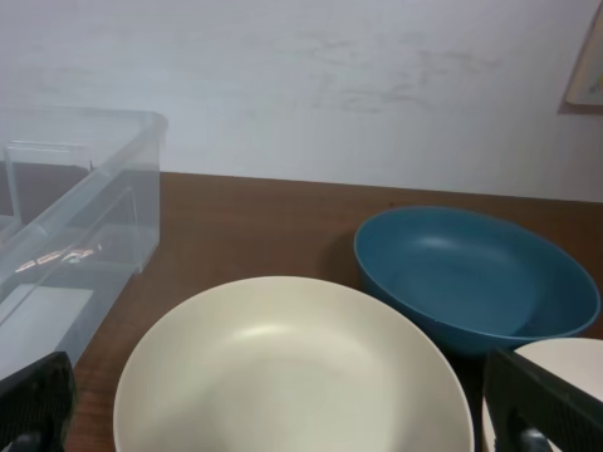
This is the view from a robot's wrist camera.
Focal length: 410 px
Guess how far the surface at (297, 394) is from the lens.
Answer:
Around 0.286 meters.
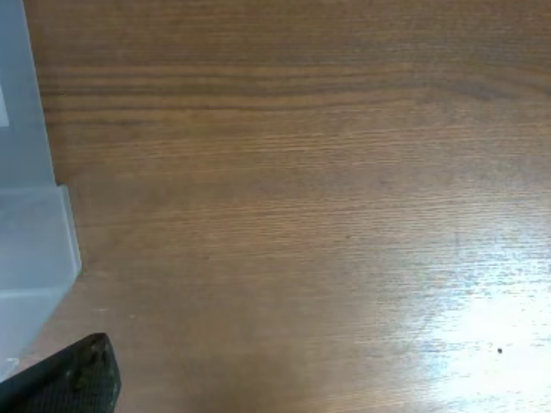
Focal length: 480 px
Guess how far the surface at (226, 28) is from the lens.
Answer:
Around 0.308 meters.
